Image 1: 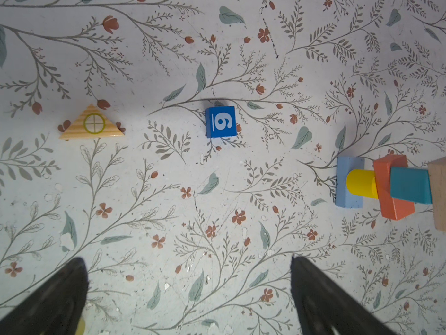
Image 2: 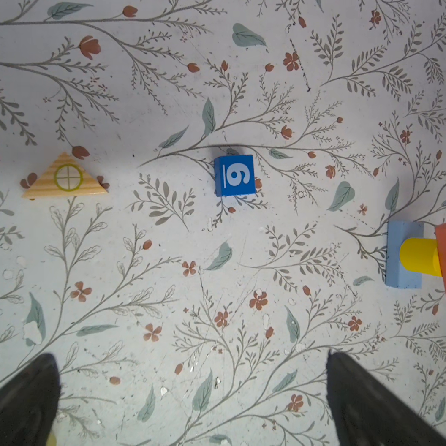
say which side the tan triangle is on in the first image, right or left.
left
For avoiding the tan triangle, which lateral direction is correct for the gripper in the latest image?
right
